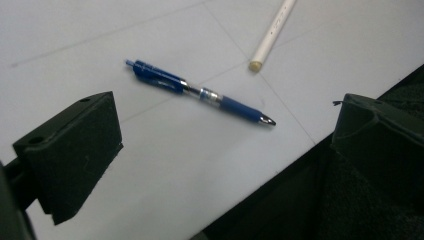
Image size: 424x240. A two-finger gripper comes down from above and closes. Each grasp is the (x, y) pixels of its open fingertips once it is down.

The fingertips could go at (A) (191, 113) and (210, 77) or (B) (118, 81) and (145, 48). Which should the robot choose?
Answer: A

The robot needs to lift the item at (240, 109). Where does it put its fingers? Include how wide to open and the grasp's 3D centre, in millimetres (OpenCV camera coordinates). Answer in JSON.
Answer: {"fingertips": [[193, 109], [206, 80]], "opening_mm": 34, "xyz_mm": [-11, -24, 202]}

